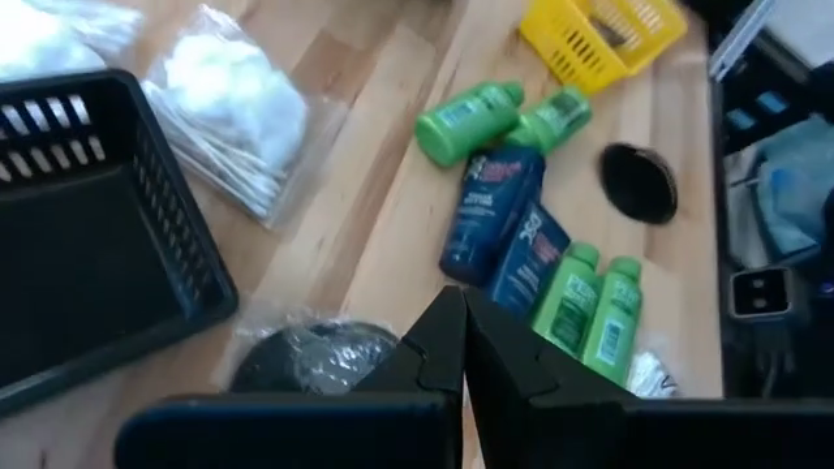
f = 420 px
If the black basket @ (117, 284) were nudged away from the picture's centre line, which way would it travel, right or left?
left
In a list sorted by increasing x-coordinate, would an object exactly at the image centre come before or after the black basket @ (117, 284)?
after
